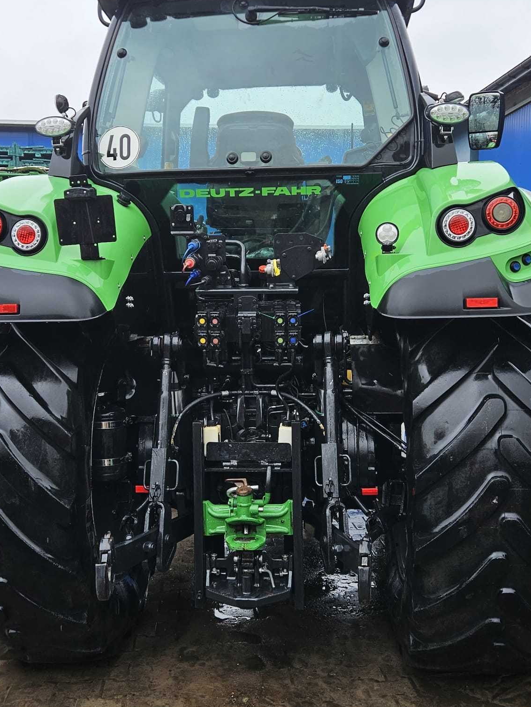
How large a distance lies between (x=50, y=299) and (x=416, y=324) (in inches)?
48.4

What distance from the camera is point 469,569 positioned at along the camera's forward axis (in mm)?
2235

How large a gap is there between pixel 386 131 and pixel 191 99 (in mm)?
848

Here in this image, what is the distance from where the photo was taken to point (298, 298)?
9.77 feet

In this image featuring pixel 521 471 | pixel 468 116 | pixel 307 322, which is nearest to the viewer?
pixel 521 471

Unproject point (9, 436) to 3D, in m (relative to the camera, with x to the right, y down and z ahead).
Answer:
(-0.84, 0.27, 2.31)

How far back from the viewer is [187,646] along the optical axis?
286 centimetres

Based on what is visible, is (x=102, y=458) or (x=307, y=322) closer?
(x=102, y=458)

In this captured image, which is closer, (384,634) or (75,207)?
(75,207)

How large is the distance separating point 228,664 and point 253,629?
0.31m

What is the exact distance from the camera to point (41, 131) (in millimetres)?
2703

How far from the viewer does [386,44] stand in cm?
294

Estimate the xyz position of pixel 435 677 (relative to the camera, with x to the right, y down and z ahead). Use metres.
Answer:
(0.61, 1.17, 2.57)

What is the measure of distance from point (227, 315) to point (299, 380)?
0.55 metres

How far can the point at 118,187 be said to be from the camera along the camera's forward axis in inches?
113

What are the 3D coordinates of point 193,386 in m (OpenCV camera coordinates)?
(-0.32, 0.15, 3.11)

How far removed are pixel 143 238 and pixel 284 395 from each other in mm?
858

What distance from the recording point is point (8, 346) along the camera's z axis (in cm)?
240

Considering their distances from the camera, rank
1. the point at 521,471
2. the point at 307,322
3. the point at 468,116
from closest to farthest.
the point at 521,471 < the point at 468,116 < the point at 307,322

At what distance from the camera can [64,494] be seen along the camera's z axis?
7.70ft

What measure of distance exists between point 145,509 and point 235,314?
0.83 m

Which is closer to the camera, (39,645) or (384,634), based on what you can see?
(39,645)

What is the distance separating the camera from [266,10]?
289 cm
